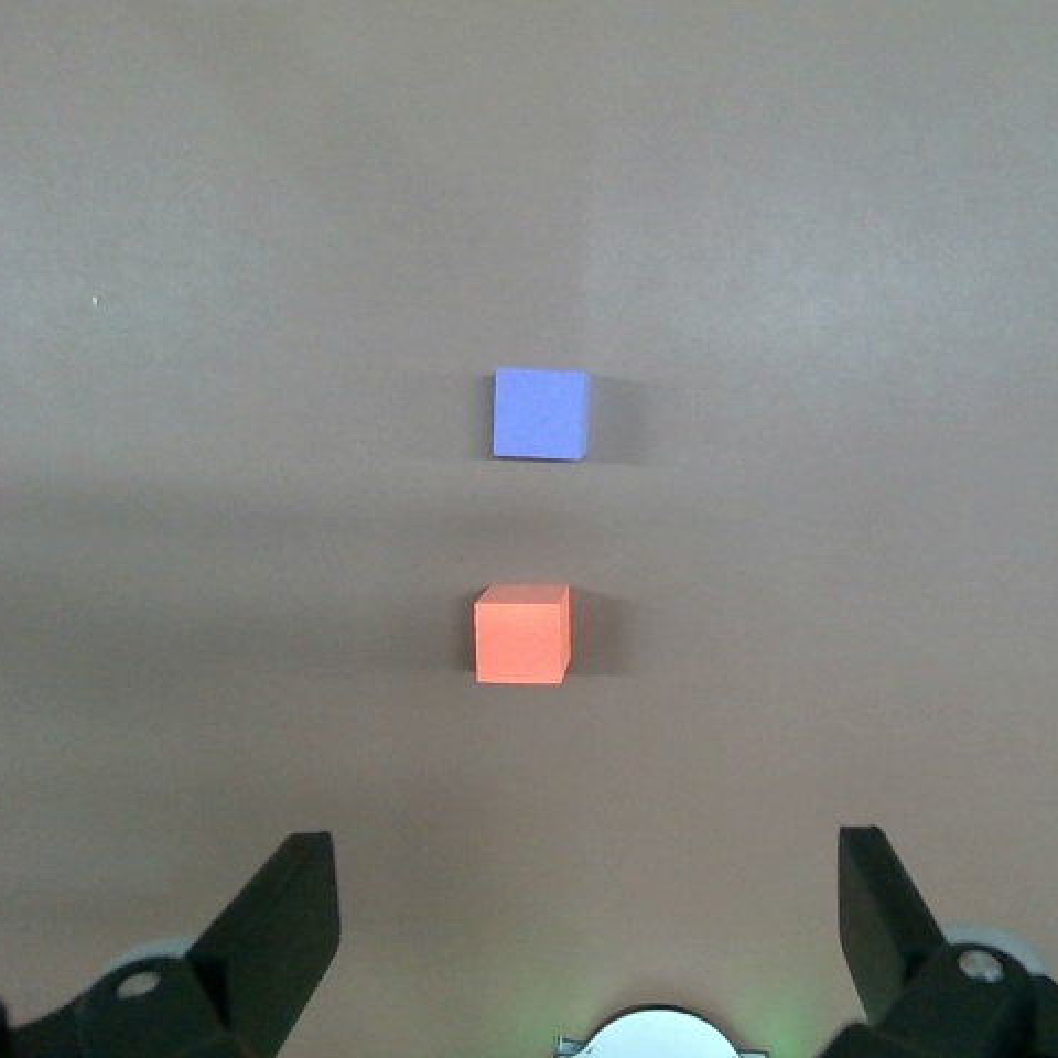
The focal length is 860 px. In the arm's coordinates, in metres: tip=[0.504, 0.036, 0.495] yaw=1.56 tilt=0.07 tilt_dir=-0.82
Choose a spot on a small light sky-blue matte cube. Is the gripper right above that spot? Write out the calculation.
Small light sky-blue matte cube: at (538, 406)
Where the gripper would land: (657, 503)
Offset right in the picture: about -0.079 m
Offset up in the picture: about 0.076 m
Picture right, in the arm's axes = (cos(yaw), sin(yaw)) = (cos(1.56), sin(1.56)) = (0.011, 1.000)
Picture up, in the arm's axes = (-sin(yaw), cos(yaw)) = (-1.000, 0.011)
Move = offset right * picture right + offset up * picture up = -0.079 * (0.011, 1.000) + 0.076 * (-1.000, 0.011) = (-0.077, -0.078) m
New position = tip + move = (0.504, 0.036) + (-0.077, -0.078) = (0.427, -0.042) m
Length of the move = sqrt((-0.077)^2 + (-0.078)^2) = 0.110 m
Lined up (within 0.02 m)? 0.110 >= 0.02, so no
